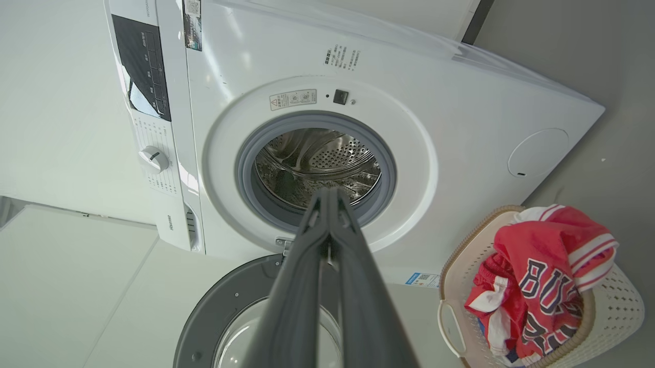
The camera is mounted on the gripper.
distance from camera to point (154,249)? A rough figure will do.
1269 mm
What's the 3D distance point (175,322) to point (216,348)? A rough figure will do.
650 mm
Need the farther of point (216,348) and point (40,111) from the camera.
point (40,111)
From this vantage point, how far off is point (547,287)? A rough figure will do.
307 mm
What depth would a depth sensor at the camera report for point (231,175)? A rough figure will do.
532 mm
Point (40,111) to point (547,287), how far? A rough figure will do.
1638 mm
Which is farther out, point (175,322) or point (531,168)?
point (175,322)
